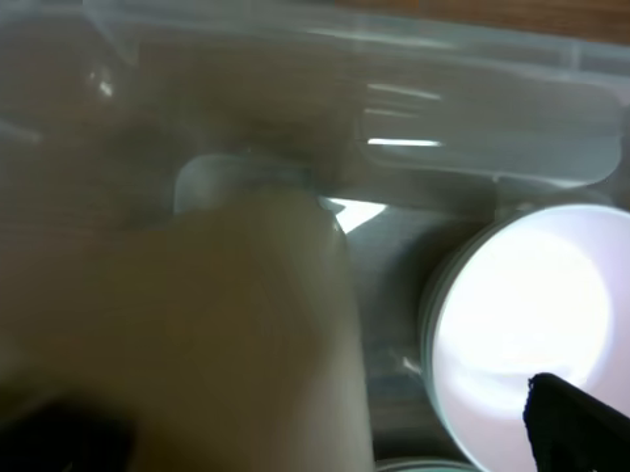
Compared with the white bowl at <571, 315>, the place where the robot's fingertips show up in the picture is lower.
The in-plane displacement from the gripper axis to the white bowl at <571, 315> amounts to 0.106 metres to the right and 0.043 metres down.
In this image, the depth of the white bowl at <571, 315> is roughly 0.190 metres.
